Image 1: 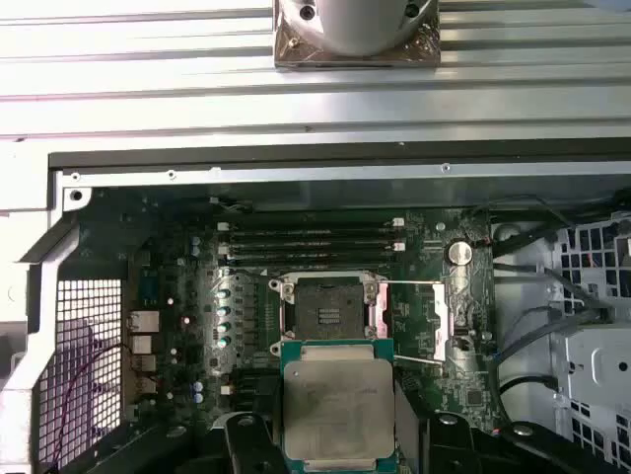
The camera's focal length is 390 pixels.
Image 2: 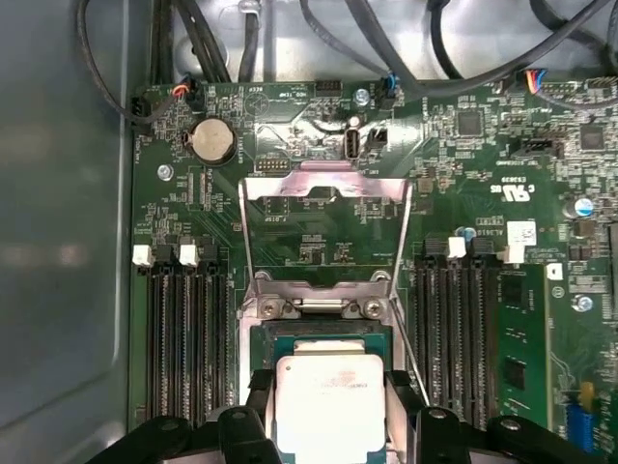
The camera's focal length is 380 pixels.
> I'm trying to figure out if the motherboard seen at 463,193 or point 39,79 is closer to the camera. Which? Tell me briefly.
Going with point 39,79.
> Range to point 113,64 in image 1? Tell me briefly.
Its depth is about 38 cm.
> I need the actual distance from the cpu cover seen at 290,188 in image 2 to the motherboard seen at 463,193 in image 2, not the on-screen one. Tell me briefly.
About 8 cm apart.
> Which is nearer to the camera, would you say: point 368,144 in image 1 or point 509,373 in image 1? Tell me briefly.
Point 368,144 in image 1.
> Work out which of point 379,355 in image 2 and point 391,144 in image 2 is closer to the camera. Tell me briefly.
Closer: point 379,355 in image 2
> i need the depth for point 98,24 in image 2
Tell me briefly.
Roughly 16 cm from the viewpoint.
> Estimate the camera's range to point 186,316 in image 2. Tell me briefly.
Point 186,316 in image 2 sits about 18 cm away.
